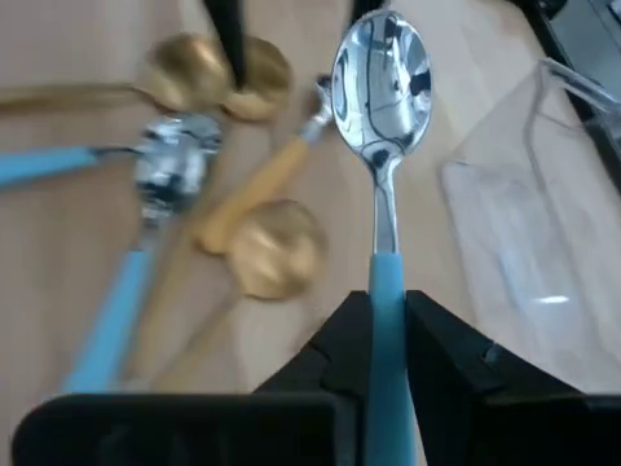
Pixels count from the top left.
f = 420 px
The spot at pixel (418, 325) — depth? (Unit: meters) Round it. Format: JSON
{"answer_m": 0.08}
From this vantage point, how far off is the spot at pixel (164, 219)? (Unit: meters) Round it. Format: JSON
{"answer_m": 0.21}
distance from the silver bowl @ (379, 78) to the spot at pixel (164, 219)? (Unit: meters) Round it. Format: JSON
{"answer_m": 0.14}
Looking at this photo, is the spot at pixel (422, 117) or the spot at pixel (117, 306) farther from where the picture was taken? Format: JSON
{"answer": "spot at pixel (117, 306)"}
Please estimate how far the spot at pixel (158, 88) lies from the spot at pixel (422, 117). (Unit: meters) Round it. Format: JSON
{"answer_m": 0.17}
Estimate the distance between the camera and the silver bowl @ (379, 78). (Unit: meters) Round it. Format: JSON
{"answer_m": 0.11}
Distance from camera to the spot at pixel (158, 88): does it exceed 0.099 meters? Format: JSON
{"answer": true}
